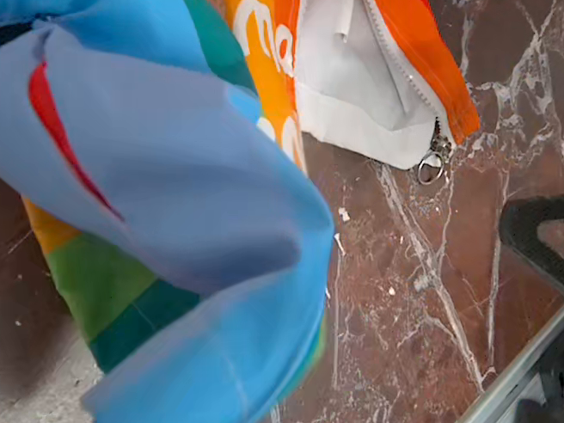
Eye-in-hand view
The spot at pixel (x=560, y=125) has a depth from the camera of 44.4 cm.
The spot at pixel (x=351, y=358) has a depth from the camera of 32.6 cm.
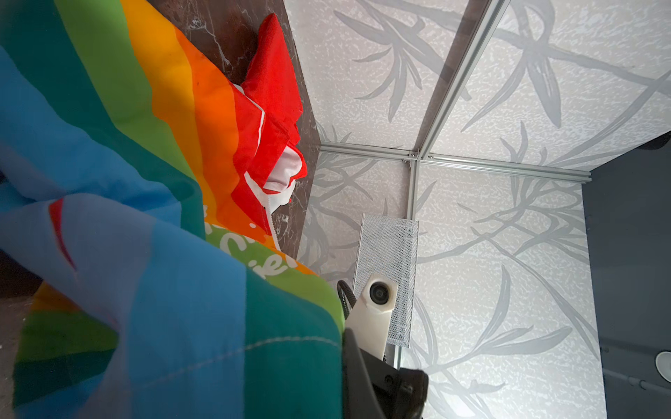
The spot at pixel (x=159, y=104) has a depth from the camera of 19.0 cm.
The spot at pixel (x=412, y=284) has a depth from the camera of 69.0 cm.
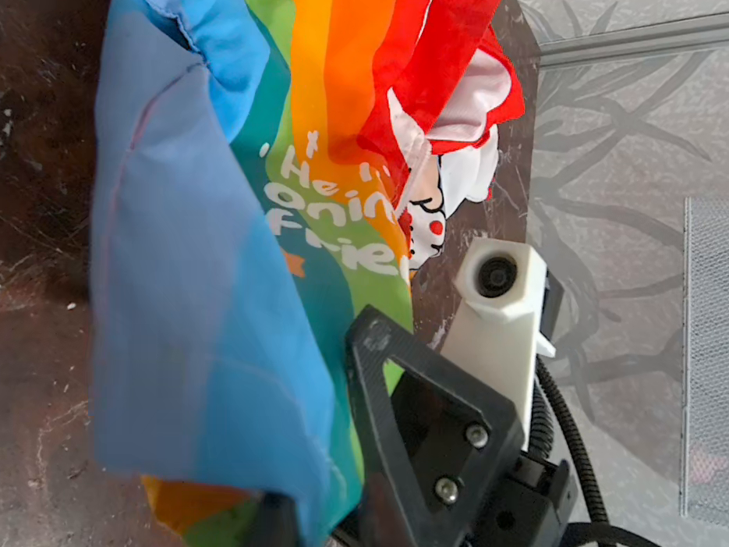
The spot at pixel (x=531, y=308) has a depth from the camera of 24.2 cm.
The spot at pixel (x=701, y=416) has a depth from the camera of 68.6 cm.
